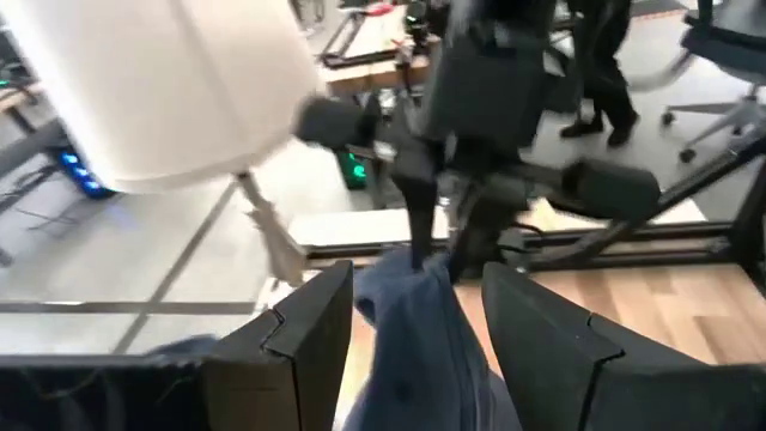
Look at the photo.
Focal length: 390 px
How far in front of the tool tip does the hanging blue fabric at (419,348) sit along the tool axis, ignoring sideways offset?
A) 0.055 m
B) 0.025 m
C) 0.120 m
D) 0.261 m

A

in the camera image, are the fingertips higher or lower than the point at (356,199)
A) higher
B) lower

B

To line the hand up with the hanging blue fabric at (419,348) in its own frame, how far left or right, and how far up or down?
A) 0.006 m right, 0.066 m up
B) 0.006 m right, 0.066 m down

B

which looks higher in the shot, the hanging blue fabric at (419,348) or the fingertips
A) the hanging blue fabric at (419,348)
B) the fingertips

B

